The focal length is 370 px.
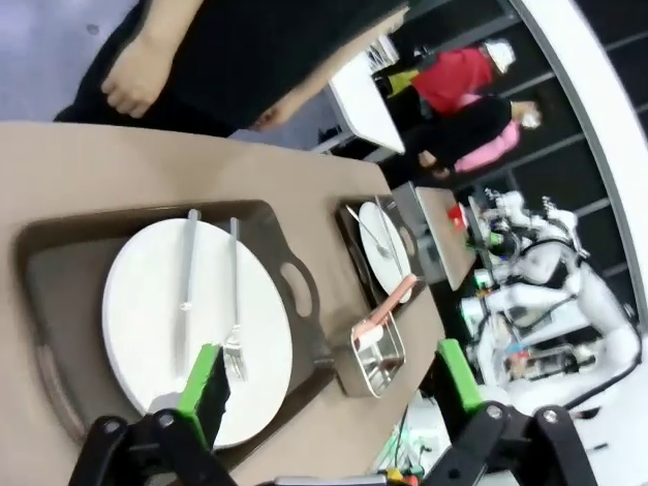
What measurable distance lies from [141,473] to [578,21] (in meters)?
4.363

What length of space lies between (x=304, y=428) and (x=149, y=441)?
0.446 meters

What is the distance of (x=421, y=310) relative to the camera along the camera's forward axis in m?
1.031

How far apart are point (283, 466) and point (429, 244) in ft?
5.785

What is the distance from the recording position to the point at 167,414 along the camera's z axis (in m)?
0.094

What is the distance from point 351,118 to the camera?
3.825 feet

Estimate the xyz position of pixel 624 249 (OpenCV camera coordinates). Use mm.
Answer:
(3042, 57, 2931)

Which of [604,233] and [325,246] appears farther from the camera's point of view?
[604,233]

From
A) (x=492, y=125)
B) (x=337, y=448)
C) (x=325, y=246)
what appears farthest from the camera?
(x=492, y=125)

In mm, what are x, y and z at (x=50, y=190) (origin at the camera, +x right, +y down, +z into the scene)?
(-272, -53, 301)

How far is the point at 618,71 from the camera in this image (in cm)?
258.7

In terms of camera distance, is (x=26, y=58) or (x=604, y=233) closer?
(x=26, y=58)

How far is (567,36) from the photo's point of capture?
2.783 meters

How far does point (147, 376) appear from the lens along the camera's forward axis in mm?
312

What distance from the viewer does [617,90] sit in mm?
2637

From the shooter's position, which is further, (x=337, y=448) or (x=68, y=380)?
(x=337, y=448)

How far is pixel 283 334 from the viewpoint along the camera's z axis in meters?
0.486

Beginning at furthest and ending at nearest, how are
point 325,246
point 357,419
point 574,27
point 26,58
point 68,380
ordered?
point 574,27
point 26,58
point 325,246
point 357,419
point 68,380

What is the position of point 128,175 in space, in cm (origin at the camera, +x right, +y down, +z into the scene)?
(-22.7, -7.9, 39.1)

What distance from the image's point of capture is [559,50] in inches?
112.73

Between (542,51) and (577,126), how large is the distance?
84.9cm

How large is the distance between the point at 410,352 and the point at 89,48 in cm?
181.1

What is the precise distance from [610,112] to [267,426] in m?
3.962
